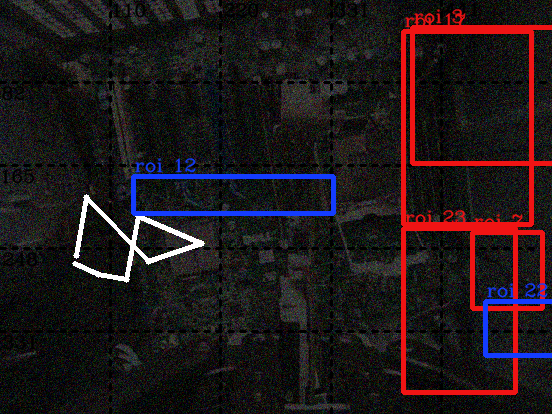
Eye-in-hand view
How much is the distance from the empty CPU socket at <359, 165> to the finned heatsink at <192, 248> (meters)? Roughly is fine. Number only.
0.16
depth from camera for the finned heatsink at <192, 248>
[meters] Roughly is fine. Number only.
0.30
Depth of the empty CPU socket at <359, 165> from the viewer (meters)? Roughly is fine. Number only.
0.30
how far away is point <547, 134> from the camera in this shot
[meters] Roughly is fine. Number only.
0.21
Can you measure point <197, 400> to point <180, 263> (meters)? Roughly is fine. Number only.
0.21
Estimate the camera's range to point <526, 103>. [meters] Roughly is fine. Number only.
0.22
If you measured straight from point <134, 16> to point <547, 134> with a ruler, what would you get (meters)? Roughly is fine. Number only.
0.30
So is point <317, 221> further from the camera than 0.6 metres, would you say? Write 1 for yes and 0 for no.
0
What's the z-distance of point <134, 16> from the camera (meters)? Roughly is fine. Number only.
0.26
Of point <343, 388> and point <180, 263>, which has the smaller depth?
point <343, 388>
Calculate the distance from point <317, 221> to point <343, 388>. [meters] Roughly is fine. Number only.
0.23
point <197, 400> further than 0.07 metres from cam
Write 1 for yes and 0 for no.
1
